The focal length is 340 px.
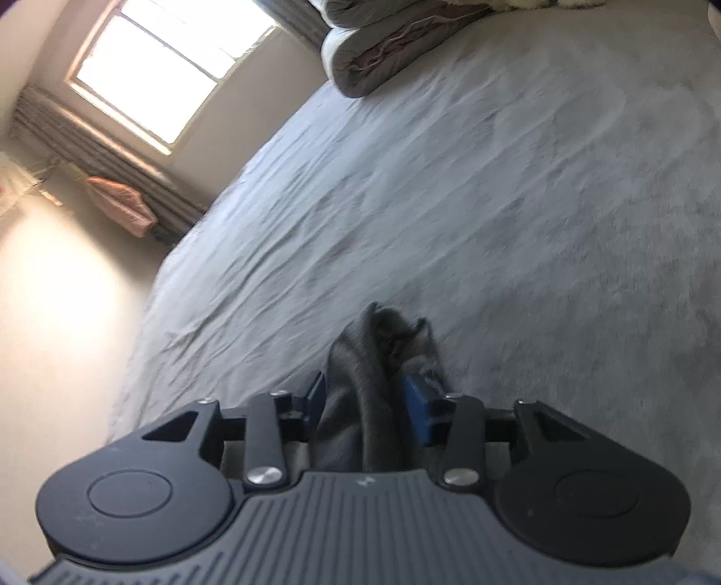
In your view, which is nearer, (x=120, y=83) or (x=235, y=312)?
(x=235, y=312)

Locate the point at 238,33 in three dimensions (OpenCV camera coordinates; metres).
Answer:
(-0.892, -1.906, 1.703)

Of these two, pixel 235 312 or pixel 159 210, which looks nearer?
pixel 235 312

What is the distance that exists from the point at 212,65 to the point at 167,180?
0.947 metres

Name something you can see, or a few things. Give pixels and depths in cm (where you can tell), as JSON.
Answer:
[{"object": "rolled duvet", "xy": [383, 49], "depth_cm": 51.7}, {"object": "bedsheet", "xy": [495, 202], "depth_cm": 20.5}, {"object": "grey garment", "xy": [365, 360]}, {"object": "window", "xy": [162, 67]}]

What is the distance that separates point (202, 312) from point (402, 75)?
57.2 centimetres

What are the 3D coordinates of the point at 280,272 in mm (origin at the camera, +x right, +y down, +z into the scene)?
(-101, -33, 400)

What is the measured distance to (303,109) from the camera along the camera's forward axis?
3.573 ft

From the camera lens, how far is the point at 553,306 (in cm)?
14.2

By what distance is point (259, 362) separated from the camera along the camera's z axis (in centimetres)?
32.2

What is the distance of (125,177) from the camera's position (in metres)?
1.964

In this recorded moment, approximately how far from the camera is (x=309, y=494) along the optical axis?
0.170 feet

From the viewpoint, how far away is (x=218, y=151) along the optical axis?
215.2 cm

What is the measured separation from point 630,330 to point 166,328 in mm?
950

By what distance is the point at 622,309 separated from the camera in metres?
0.114

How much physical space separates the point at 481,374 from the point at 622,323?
73mm

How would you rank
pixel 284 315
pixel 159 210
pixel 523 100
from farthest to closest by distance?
pixel 159 210 > pixel 284 315 > pixel 523 100

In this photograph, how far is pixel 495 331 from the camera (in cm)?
15.9
